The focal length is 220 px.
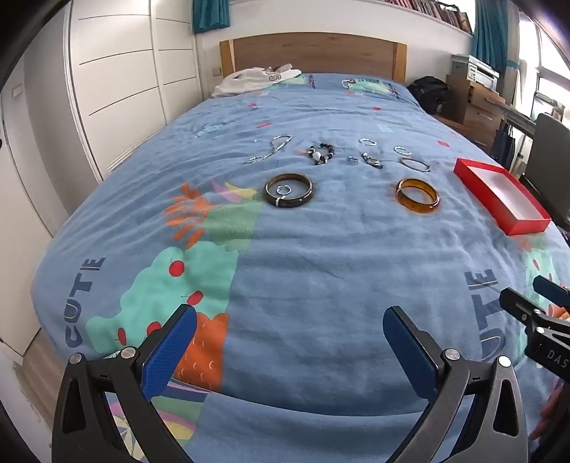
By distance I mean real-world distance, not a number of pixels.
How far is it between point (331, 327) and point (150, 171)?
1.632 ft

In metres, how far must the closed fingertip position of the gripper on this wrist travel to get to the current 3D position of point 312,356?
0.074

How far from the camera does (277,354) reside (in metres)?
0.170

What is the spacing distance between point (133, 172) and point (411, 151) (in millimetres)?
690

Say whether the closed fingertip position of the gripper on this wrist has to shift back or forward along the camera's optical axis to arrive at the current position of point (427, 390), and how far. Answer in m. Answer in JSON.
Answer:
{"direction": "back", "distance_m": 0.076}

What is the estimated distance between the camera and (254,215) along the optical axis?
28.6 cm

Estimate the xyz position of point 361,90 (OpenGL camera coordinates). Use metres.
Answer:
(0.462, 0.971, -1.095)

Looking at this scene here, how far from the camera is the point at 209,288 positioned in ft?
0.718

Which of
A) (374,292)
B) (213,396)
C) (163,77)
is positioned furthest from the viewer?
(163,77)

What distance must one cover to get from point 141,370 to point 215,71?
7.336 feet

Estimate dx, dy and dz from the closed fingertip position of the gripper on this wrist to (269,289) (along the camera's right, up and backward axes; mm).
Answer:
(-20, -11, -81)

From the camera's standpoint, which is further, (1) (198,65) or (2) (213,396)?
(1) (198,65)

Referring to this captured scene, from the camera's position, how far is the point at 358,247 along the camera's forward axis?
0.240 metres

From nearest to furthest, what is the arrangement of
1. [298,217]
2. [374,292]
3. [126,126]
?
1. [374,292]
2. [298,217]
3. [126,126]

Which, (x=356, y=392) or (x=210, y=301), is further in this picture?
(x=210, y=301)

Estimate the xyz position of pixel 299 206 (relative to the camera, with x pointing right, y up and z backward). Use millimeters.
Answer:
(13, 50, -295)

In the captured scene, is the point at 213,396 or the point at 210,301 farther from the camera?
the point at 210,301

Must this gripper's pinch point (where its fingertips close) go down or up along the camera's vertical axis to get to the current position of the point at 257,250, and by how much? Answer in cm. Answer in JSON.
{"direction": "up", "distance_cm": 2.6}

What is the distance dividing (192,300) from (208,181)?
221mm

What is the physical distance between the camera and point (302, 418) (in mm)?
127

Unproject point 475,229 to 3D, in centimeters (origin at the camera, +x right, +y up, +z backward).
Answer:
(28.4, 2.1, -24.5)

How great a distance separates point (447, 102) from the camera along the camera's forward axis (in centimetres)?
118.1

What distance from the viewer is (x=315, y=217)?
0.278 metres

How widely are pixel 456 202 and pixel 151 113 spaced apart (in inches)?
61.90

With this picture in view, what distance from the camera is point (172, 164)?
16.50 inches

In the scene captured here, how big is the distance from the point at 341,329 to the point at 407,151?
0.442 meters

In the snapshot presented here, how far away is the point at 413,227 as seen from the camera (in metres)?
0.256
